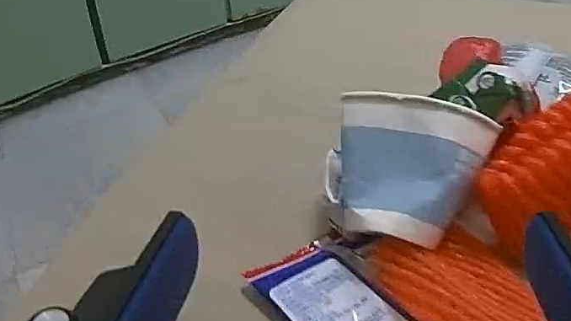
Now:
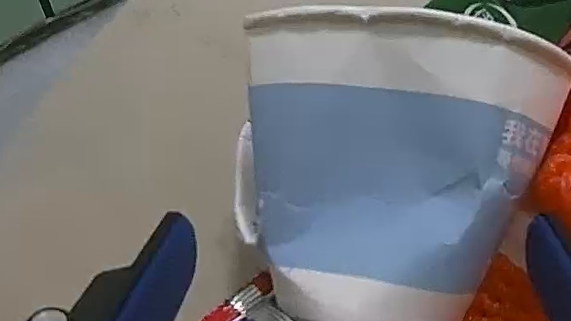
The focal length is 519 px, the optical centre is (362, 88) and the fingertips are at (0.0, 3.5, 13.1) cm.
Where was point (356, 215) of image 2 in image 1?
[389, 185]
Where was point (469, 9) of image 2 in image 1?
[451, 98]
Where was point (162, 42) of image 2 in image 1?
[255, 104]
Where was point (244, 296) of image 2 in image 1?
[321, 241]
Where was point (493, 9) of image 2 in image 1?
[464, 98]
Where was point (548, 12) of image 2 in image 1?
[492, 100]
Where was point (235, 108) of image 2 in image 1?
[316, 142]
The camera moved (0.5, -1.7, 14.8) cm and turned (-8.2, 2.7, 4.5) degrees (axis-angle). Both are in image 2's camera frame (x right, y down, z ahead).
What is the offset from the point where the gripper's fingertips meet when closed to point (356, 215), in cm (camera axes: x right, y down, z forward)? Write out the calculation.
Match in image 1: (389, 185)
Lens distortion: small
Without the rotation = (389, 185) rotated by (8.2, -2.7, -4.5) degrees = (369, 108)
Shift in y = 108 - 215 = -107 px
Pixels from centre = 108 - 88 = 20 px
Depth = (focal length · move down - pixels from centre · move ahead) / shift = (519 · (-1.7) - 20 · 14.8) / (-107) = (-882.3 - 296) / (-107) = -1178.3 / (-107) = 11.0 cm
Right of the camera = (x - centre x) · depth / focal length = (356 - 362) · 11.0 / 519 = -0.1 cm
Down from the camera = (y - centre y) · depth / focal length = (215 - 88) · 11.0 / 519 = 2.7 cm
Offset = (right, down, depth) - fingertips = (-0.1, 2.7, 11.0) - (0.0, 3.5, 13.1) = (-0.1, -0.8, -2.1) cm
Is that point where the fingertips would close? maybe
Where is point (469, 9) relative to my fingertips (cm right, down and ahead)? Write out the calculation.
Match in image 1: (451, 98)
Lens distortion: small
Without the rotation = (451, 98) rotated by (8.2, -2.7, -4.5) degrees = (424, 18)
Shift in x = 424 - 469 = -45 px
Pixels from centre = 424 - 362 = 62 px
Depth = (focal length · move right - pixels from centre · move ahead) / shift = (519 · 0.5 - 62 · 14.8) / (-45) = (259.5 - 917.6) / (-45) = -658.1 / (-45) = 14.6 cm
Right of the camera = (x - centre x) · depth / focal length = (469 - 362) · 14.6 / 519 = 3.0 cm
Down from the camera = (y - centre y) · depth / focal length = (9 - 88) · 14.6 / 519 = -2.2 cm
Offset = (right, down, depth) - fingertips = (3.0, -2.2, 14.6) - (0.0, 3.5, 13.1) = (3.0, -5.7, 1.5) cm
Is that point where the fingertips would close? no
